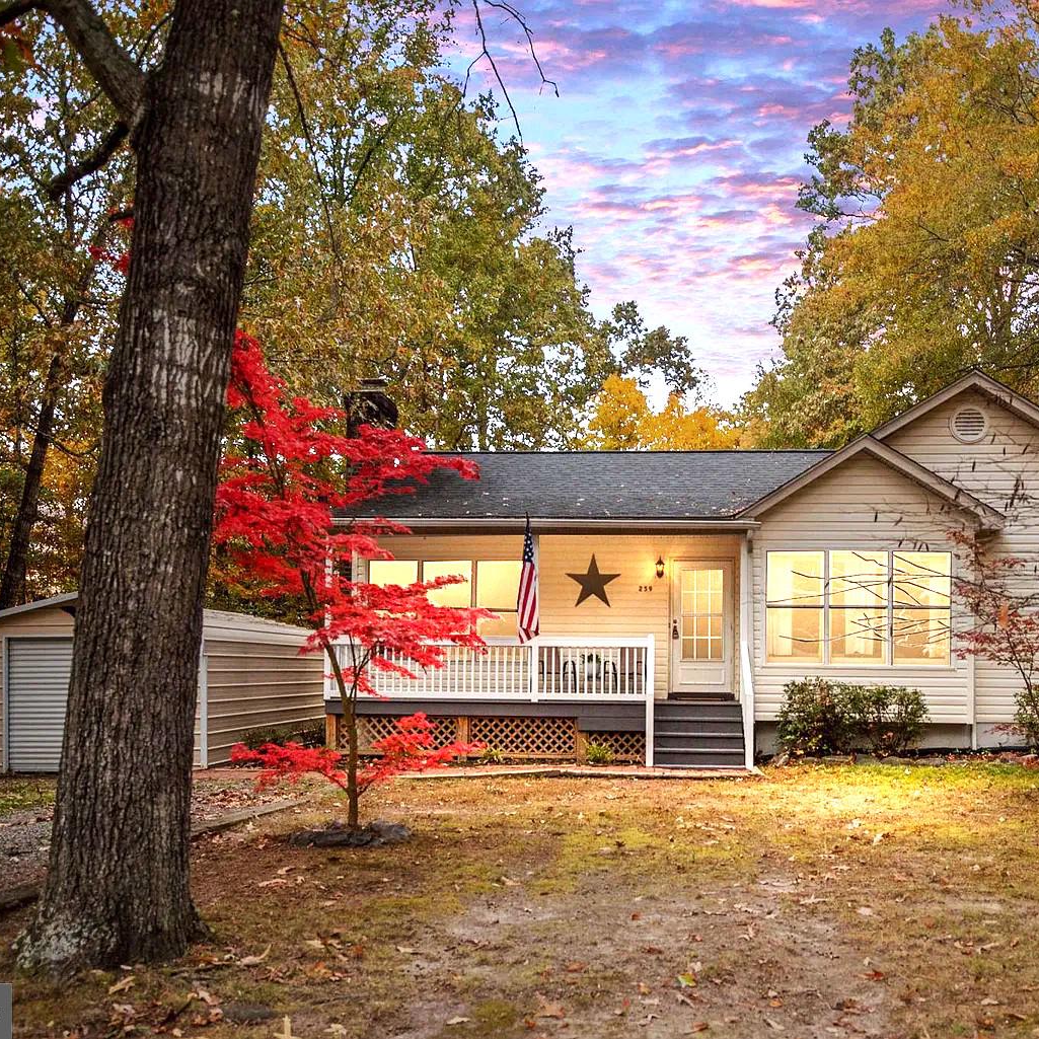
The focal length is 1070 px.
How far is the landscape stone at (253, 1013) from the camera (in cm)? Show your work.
Endpoints: (224, 1013), (275, 1013)
Actual span ≈ 22.7 cm
Span in pixels = 275 − 224 = 51 px
Depth = focal length × actual span / span in pixels = 1070 × 22.7 / 51 = 476.3 cm
